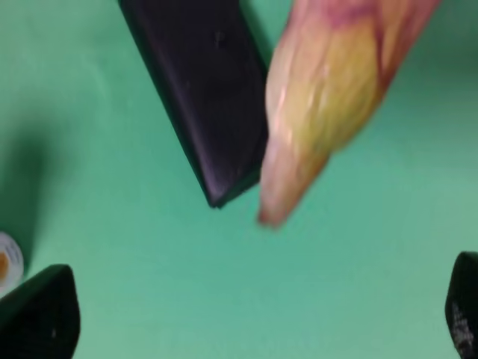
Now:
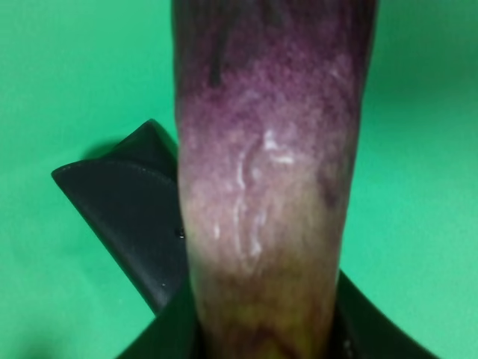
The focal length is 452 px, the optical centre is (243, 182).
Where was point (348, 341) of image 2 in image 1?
on the gripper
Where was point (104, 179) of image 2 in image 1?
out of view
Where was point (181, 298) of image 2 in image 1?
on the gripper
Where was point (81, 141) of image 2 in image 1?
out of view
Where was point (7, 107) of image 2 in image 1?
out of view
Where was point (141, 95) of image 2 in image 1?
out of view
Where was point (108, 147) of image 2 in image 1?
out of view
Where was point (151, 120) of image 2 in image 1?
out of view
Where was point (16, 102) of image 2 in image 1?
out of view
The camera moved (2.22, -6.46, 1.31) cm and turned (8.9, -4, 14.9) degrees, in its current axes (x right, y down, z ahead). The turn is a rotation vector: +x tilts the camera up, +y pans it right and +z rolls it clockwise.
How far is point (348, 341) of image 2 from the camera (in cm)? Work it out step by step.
Match in image 1: it moves with the camera, so can't triangulate
Depth by eye ≈ 7.6 cm
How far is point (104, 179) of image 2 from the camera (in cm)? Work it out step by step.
Match in image 1: out of view, so can't triangulate
Depth by eye ≈ 16.7 cm
